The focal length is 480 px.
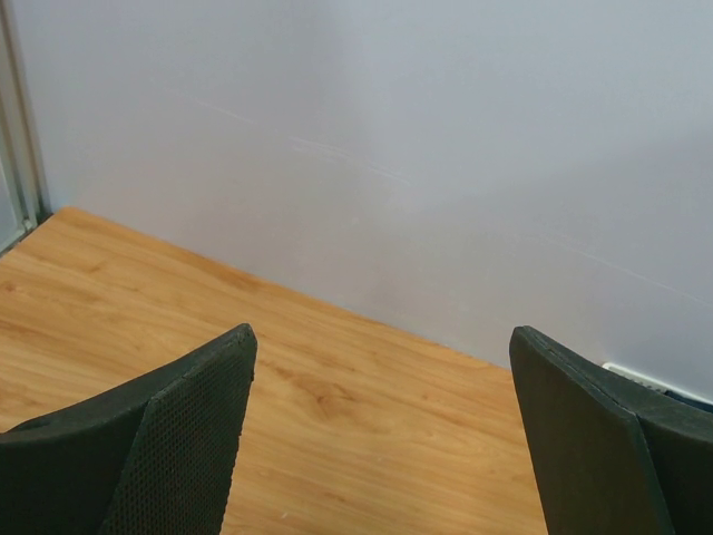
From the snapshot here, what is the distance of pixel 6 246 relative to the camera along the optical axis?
0.655 m

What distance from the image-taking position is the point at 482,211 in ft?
1.828

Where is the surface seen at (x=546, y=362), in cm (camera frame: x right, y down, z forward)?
(4.7, 2.4, 11.6)

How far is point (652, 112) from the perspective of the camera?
1.470 feet

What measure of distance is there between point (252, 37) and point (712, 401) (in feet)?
2.575

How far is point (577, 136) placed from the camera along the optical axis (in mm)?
480

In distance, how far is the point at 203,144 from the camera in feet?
1.920

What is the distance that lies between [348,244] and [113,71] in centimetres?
33.1

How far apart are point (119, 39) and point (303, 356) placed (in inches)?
16.30

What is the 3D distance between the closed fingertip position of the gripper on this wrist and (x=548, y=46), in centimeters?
40.2

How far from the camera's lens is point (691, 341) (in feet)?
2.000

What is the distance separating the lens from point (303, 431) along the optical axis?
1.830 ft

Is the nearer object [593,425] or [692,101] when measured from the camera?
[593,425]

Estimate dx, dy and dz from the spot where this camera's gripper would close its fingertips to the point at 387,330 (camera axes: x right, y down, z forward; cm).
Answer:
(3.6, 7.2, 55.2)

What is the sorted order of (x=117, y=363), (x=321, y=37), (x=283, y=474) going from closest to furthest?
(x=321, y=37), (x=283, y=474), (x=117, y=363)

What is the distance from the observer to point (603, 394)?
8.8 centimetres

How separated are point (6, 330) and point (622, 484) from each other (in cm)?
63.5

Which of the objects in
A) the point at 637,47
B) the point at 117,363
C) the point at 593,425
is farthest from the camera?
the point at 117,363

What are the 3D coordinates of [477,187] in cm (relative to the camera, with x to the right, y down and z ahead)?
(13.8, -9.1, 54.1)

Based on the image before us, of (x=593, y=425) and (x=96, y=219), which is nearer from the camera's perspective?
(x=593, y=425)

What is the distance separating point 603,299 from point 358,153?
0.362m

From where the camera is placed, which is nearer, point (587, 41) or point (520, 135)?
point (587, 41)

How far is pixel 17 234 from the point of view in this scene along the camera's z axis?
0.675 metres

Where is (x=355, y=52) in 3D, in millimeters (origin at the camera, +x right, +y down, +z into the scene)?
(0, -213, 479)

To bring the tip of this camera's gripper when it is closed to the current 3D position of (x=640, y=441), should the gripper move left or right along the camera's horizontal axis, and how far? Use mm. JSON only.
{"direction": "right", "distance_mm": 36}

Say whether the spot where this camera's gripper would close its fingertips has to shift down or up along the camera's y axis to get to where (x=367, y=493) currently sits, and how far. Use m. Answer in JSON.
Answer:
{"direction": "down", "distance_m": 0.230}

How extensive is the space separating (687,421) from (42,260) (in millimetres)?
704
